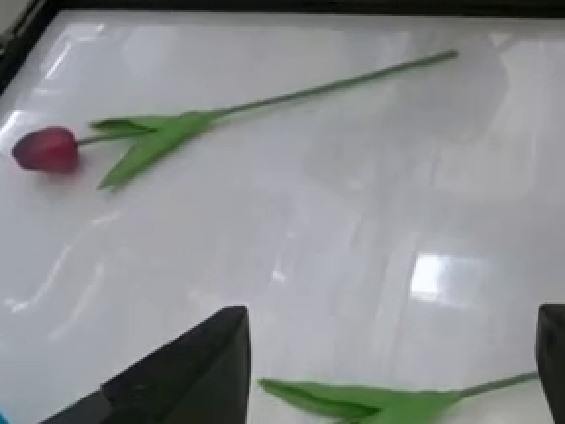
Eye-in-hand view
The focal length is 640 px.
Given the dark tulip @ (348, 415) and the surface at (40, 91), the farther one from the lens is the surface at (40, 91).
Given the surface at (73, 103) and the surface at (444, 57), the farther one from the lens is the surface at (73, 103).
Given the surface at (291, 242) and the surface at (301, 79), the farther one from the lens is the surface at (301, 79).
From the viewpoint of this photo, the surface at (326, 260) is 40 cm away.
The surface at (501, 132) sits 42 cm from the camera.
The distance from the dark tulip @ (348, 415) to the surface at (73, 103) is 36 cm.
